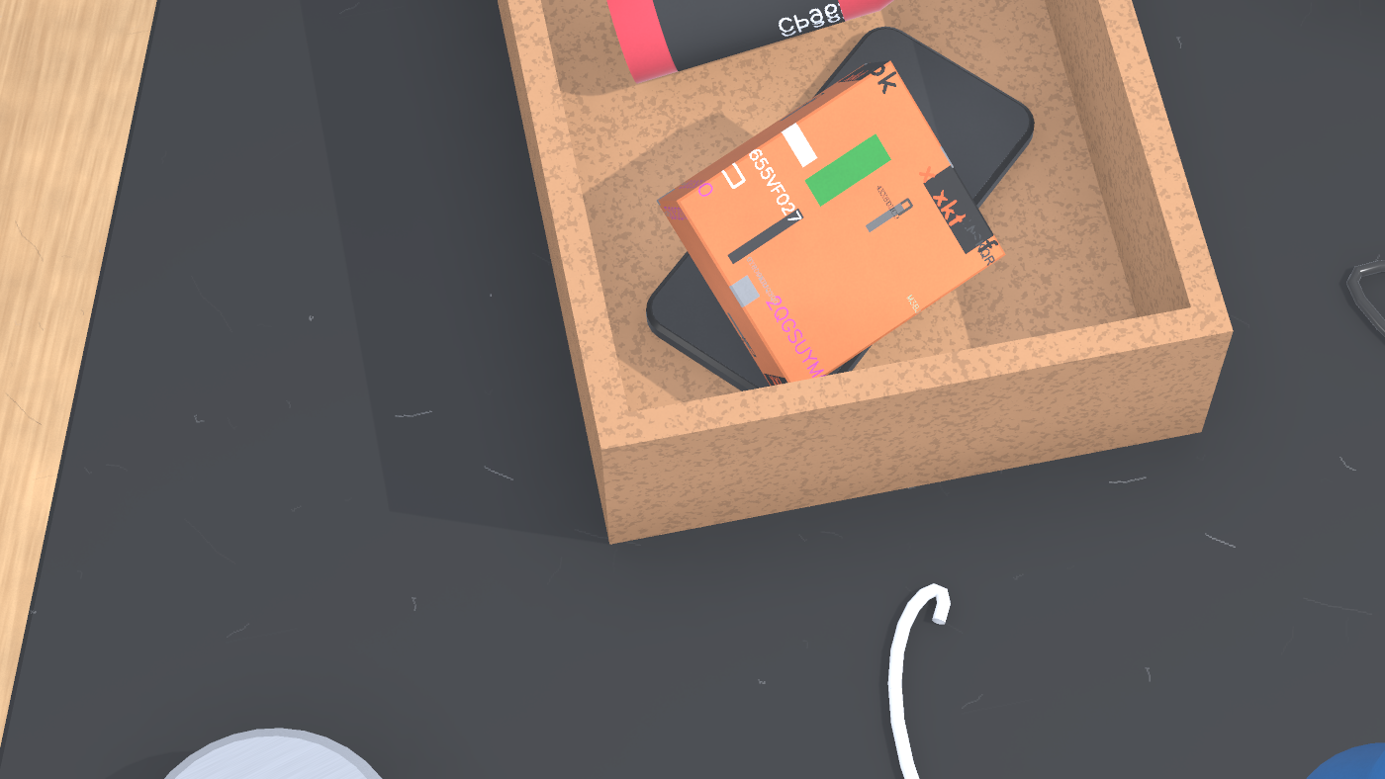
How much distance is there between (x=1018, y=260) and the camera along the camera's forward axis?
1.093 m

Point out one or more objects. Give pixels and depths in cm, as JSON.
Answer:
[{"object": "box", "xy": [832, 226], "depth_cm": 103.6}]

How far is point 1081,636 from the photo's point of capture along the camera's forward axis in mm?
1037

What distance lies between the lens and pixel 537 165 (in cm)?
106.3

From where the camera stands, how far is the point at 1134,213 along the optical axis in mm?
1059

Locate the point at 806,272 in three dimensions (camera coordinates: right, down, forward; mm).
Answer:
(37, -38, 1035)

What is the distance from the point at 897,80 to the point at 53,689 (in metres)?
0.335

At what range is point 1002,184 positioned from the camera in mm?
1106

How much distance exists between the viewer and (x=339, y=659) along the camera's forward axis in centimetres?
103.7

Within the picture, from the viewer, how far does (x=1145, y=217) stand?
1044 mm

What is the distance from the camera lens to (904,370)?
99.6 cm

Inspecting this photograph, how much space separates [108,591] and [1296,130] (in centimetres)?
43.5

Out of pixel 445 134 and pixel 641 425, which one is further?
pixel 445 134

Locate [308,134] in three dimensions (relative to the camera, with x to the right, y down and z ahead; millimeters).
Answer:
(-134, -89, 1121)

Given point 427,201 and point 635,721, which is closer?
point 635,721

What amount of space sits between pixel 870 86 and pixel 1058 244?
0.102 m

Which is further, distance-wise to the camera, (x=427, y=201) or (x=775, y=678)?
(x=427, y=201)

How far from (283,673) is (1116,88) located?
0.330 m
